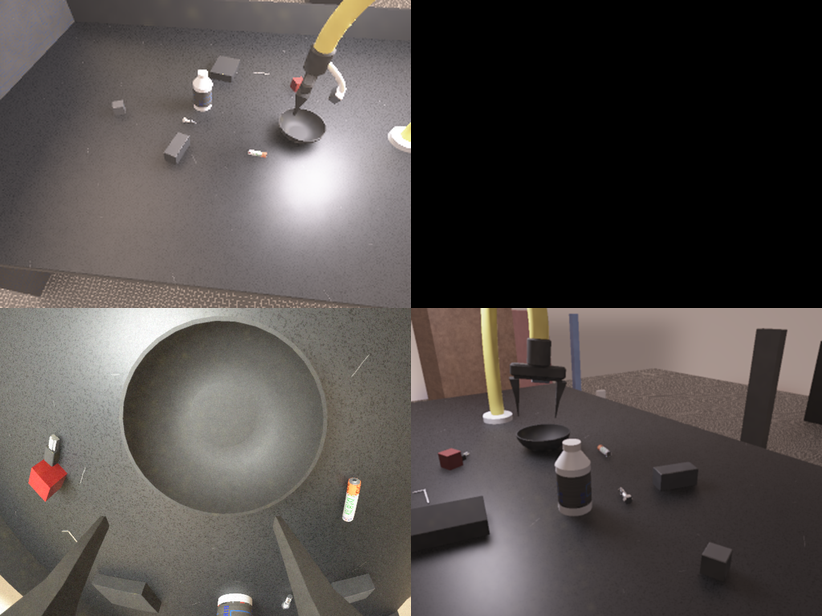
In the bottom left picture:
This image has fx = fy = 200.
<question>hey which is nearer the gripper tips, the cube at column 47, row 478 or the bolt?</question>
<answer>cube</answer>
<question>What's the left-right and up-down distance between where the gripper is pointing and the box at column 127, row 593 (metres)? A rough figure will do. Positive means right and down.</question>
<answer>(-0.13, 0.27)</answer>
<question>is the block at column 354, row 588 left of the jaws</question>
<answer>no</answer>
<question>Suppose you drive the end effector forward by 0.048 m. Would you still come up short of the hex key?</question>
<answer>yes</answer>
